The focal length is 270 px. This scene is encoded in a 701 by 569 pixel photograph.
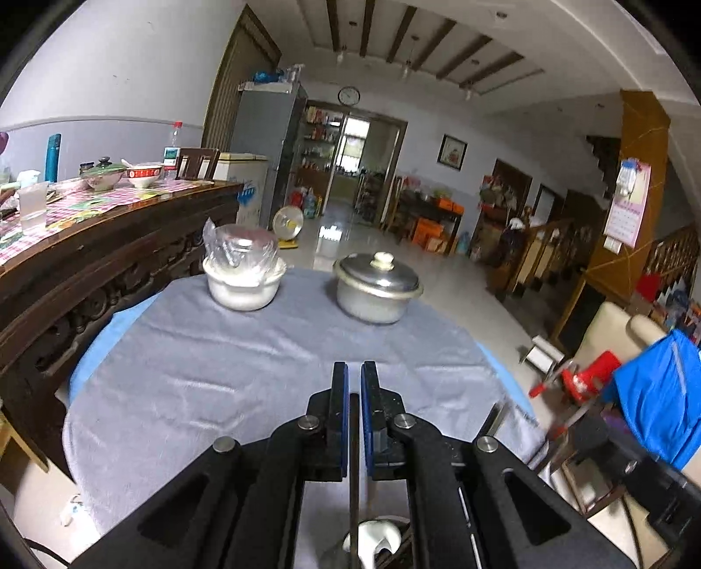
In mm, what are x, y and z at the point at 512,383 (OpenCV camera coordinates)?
(389, 198, 535)

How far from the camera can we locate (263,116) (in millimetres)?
2319

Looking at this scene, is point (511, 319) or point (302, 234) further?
point (302, 234)

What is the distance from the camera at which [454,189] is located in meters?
4.38

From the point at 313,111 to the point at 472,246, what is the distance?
383.9 centimetres

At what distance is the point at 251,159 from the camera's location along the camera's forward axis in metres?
1.84

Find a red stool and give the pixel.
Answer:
[586,377]

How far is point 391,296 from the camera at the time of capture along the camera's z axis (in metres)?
0.56

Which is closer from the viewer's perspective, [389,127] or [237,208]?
[237,208]

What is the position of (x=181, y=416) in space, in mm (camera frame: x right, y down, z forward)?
(-228, 158, 286)

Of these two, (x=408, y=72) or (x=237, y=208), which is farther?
(x=408, y=72)

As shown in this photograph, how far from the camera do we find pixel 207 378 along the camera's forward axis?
14.19 inches

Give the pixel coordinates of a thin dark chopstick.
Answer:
(354,438)

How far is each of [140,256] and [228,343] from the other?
28.5cm

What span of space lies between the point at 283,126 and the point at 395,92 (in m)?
2.56

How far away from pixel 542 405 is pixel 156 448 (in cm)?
196.9

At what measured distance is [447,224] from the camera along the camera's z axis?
4155 millimetres

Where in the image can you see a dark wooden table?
[110,245]

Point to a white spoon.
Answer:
[376, 537]

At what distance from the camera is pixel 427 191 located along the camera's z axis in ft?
14.38

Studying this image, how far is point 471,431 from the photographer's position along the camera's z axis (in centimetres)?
38.5
